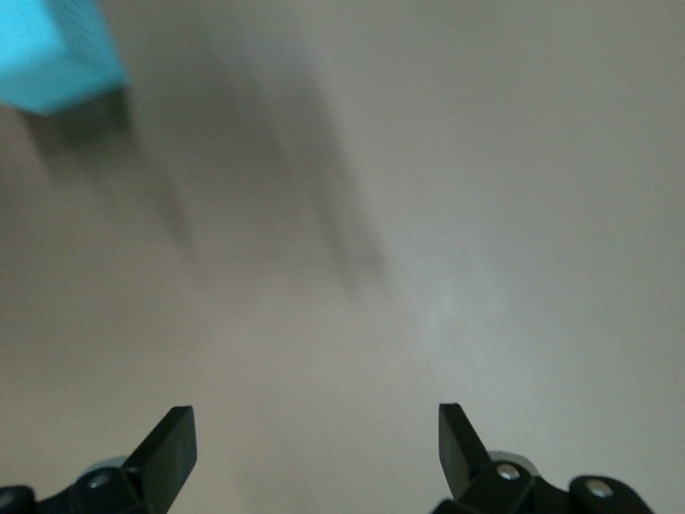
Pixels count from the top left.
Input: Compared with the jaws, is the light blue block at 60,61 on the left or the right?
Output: left
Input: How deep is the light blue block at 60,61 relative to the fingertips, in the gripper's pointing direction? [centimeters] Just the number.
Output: 5.6
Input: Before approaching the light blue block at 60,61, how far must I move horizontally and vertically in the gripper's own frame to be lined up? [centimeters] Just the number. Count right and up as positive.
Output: [-12.8, 15.1]
